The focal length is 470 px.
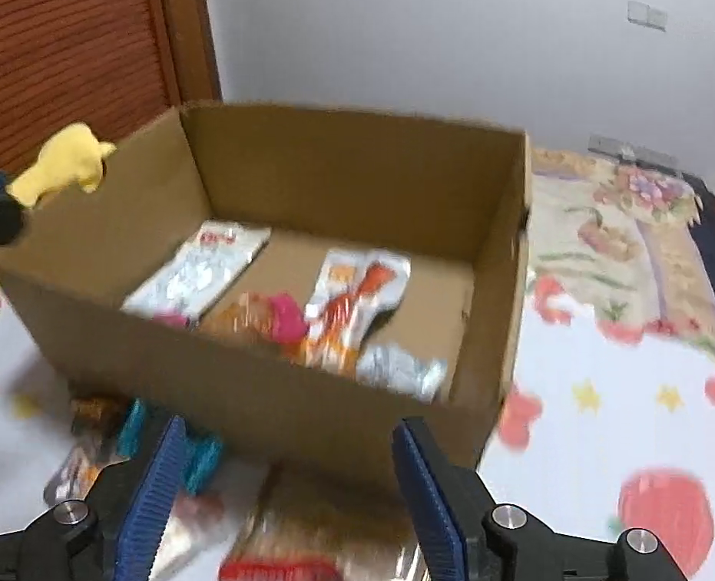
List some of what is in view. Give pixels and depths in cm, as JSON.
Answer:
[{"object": "brown packet", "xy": [332, 528], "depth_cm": 21.7}, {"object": "pink-topped snack packet", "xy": [279, 318], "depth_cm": 32.0}, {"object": "bedsheet", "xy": [662, 506], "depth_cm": 22.8}, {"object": "open cardboard box", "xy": [302, 160], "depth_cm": 39.4}]

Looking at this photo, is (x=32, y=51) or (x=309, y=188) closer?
(x=309, y=188)

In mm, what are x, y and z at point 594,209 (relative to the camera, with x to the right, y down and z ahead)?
(585, -195, 1042)

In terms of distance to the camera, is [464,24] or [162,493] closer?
[162,493]

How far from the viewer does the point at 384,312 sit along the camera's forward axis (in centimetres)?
35.9

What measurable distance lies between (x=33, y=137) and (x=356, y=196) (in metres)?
0.831

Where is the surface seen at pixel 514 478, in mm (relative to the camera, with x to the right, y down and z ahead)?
(97, 110, 256)

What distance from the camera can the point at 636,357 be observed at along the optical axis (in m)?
0.318

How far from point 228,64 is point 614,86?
185.5cm

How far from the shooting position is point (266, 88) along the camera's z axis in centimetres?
222.1

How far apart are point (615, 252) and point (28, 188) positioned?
1.126 m

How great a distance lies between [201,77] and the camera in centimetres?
206.6

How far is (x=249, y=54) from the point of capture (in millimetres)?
2116

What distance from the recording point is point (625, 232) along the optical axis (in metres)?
0.972

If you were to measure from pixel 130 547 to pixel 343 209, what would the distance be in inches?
14.29

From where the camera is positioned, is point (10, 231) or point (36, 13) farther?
point (36, 13)

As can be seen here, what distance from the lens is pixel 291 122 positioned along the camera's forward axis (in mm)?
375

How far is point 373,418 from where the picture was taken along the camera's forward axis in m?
0.180
